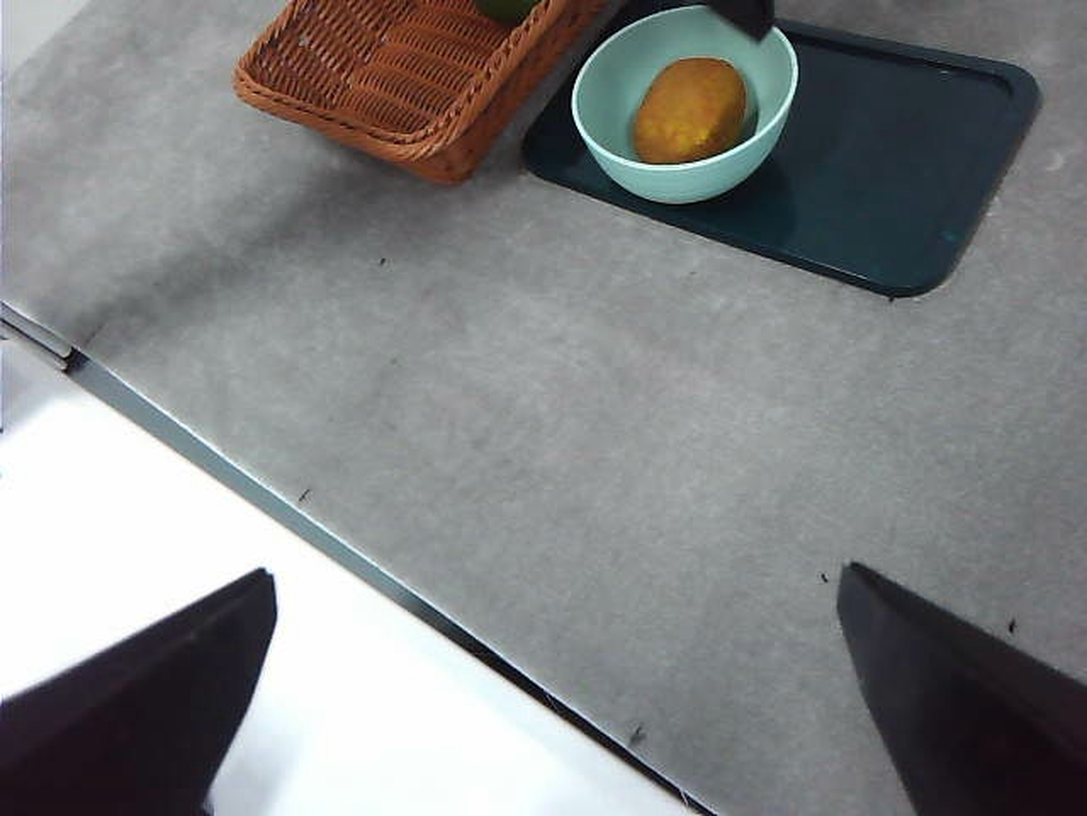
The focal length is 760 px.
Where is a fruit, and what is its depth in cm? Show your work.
Pixel: (688, 119)
Edges: (639, 110), (744, 110)
Size in pixels = 744 - 639 = 105 px
Actual size ≈ 5.7 cm
Distance from the camera = focal length × actual size / size in pixels = 760 × 5.7 / 105 = 41.3 cm
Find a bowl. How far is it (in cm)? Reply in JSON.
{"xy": [617, 75], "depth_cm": 44.8}
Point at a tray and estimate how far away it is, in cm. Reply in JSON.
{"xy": [873, 187], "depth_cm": 41.9}
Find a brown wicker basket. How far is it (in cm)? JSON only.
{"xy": [413, 84], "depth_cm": 53.8}
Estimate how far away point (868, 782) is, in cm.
30.2
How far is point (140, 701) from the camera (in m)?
0.089
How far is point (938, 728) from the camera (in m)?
0.096
